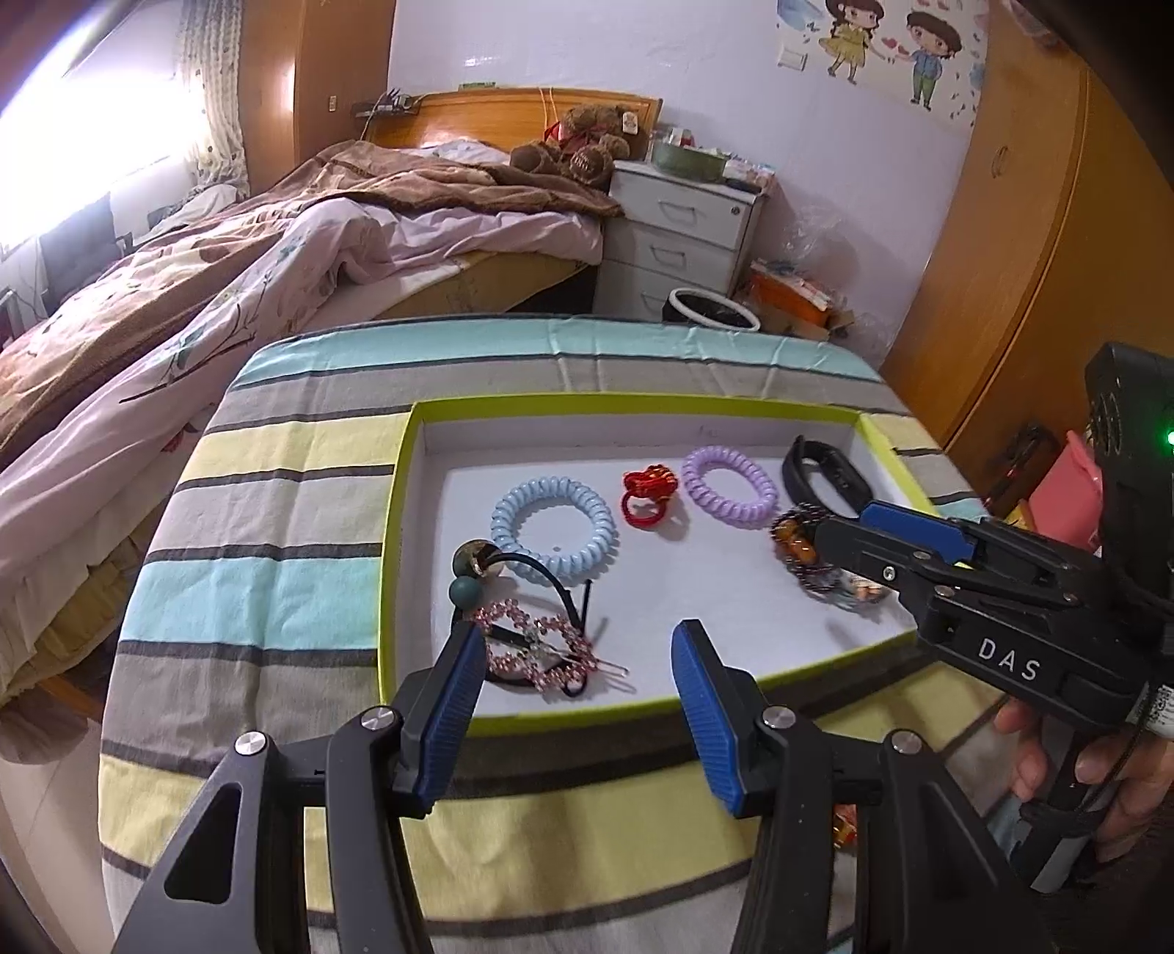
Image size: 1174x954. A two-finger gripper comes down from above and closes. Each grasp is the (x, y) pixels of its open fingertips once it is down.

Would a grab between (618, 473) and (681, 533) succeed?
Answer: Yes

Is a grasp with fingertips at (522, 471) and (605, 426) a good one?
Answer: No

